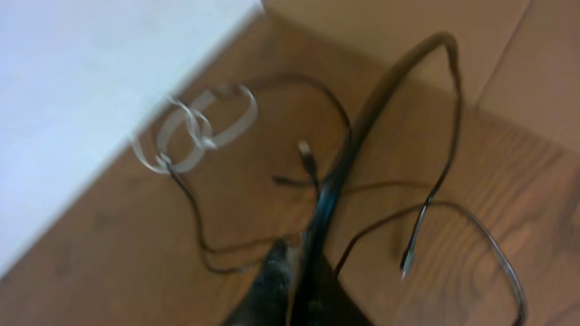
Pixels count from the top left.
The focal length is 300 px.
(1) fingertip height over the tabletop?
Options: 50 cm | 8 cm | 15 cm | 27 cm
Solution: 27 cm
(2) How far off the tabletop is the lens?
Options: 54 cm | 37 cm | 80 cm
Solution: 37 cm
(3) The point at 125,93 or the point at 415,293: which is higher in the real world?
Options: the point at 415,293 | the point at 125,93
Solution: the point at 125,93
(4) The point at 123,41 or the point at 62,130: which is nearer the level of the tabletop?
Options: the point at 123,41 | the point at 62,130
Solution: the point at 62,130
